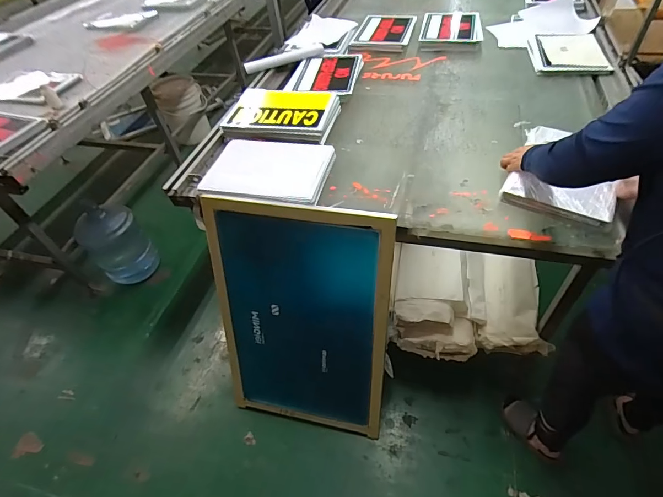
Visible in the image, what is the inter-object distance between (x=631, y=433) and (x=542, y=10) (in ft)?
6.521

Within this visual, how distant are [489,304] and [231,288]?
90.7cm

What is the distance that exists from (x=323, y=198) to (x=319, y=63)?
0.890m

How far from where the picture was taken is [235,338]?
1.337 meters

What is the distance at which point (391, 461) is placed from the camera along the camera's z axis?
135.1 centimetres

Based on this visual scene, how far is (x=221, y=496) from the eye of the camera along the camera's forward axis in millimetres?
1356

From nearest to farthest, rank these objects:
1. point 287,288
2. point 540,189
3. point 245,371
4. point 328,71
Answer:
point 540,189
point 287,288
point 245,371
point 328,71

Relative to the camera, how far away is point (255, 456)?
142.6cm

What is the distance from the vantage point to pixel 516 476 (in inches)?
49.02

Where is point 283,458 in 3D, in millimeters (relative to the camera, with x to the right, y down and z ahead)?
(-178, 789, 1415)

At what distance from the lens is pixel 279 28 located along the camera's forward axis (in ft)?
8.028

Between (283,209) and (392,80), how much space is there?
862 mm

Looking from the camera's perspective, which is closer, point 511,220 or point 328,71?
point 511,220

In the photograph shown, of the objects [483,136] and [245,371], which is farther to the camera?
[245,371]

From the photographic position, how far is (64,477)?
143.9cm

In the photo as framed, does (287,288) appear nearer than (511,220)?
No

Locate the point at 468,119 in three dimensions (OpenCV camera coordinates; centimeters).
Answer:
(48.6, -45.8, 129.8)

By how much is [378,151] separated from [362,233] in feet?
1.038

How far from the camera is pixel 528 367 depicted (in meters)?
1.351

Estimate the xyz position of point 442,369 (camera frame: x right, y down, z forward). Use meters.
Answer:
(0.452, 0.492, 1.493)

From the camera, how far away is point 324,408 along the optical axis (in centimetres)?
140.7

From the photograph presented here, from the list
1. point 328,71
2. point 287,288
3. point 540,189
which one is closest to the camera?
point 540,189

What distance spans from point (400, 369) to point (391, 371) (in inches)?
6.94
